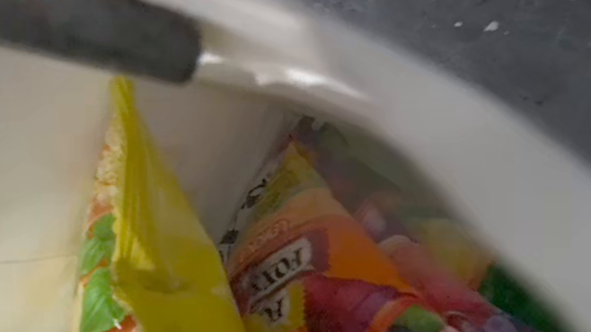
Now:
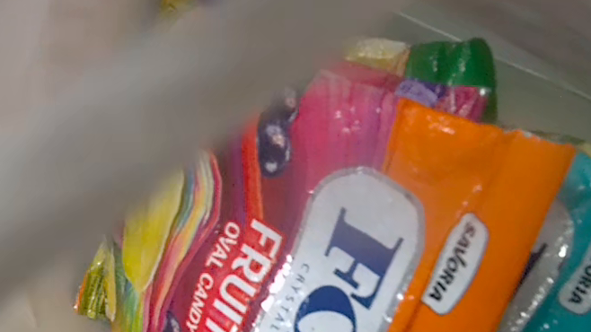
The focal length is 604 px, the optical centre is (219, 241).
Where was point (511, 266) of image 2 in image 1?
moved
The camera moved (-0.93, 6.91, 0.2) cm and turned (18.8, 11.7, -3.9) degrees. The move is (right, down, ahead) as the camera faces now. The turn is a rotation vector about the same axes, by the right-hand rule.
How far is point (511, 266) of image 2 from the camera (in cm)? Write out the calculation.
Same point in image 1: it moved, so can't triangulate
Depth by eye: about 13.3 cm
